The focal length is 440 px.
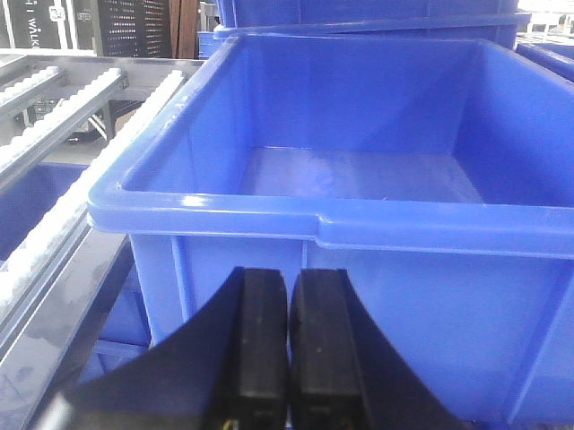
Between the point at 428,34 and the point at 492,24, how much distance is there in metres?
0.086

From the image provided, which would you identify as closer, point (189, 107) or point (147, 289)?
point (147, 289)

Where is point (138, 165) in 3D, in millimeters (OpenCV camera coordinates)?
(-80, -17, 256)

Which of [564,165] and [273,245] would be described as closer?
[273,245]

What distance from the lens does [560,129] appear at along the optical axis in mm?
399

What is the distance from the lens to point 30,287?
426 millimetres

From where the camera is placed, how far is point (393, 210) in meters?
0.214

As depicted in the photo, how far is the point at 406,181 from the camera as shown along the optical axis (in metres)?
0.575

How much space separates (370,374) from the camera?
7.6 cm

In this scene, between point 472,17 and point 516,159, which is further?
point 472,17

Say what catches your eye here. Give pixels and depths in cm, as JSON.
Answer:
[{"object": "bin", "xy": [359, 171], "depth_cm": 59.7}]

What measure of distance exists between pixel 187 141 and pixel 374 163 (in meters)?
0.346

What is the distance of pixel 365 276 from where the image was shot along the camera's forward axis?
238mm

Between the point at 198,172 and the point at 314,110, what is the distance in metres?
0.305

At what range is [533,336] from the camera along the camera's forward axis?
9.97 inches

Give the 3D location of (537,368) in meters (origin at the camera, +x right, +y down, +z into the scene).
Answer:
(0.156, 0.105, 0.267)

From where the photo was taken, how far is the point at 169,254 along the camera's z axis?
243mm

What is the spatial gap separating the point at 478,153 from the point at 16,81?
3.224 feet
